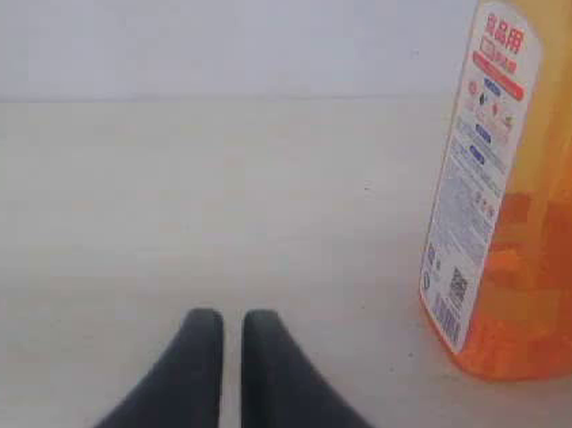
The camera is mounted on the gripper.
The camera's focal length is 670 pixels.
(1) depth from camera for the point at x=381, y=382
I need it in cm. Roughly is fine.
Solution: It's roughly 37 centimeters from the lens.
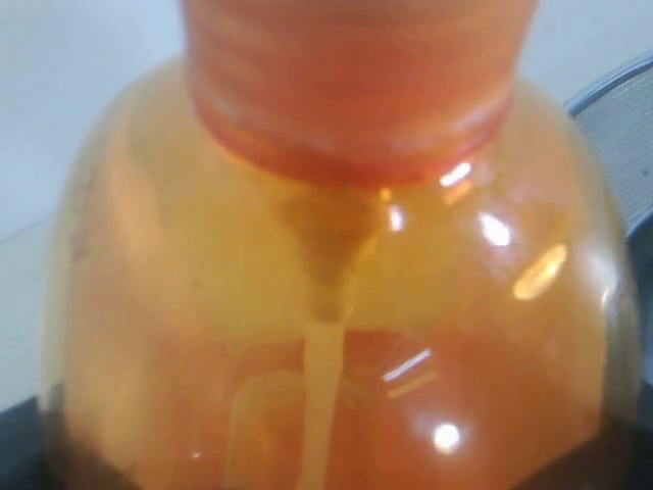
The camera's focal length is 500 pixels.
(2) depth from camera for the point at x=560, y=34
I need it in cm. Roughly is fine.
Solution: It's roughly 38 centimeters from the lens.
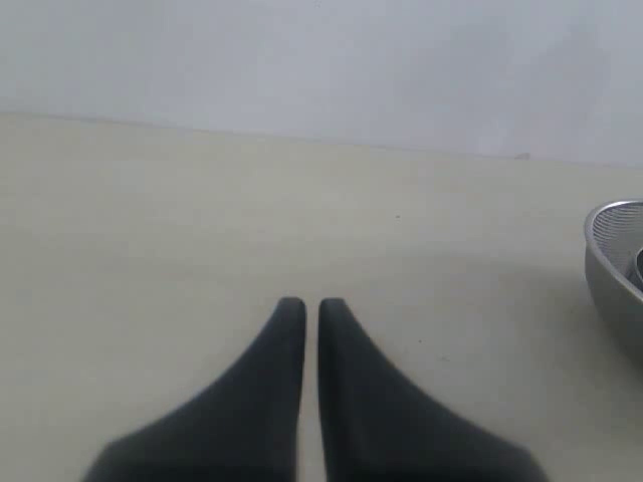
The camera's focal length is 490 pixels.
(3) depth from camera for the point at x=343, y=138
I need it in cm. Roughly is fine.
Solution: It's roughly 69 centimeters from the lens.
